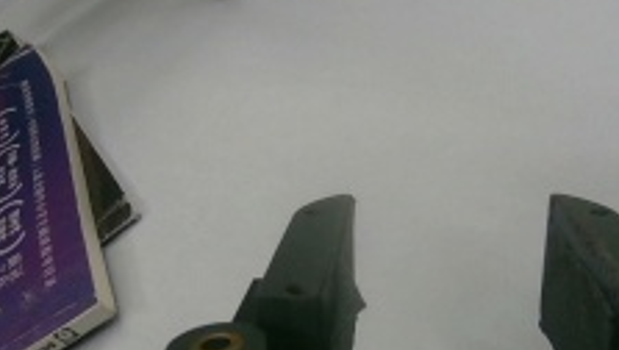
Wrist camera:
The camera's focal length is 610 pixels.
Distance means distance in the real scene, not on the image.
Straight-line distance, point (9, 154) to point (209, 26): 11 cm.
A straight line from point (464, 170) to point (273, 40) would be 13 cm long.
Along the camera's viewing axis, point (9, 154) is 27 cm out.
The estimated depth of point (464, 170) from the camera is 17 cm.
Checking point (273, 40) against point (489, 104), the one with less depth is point (489, 104).
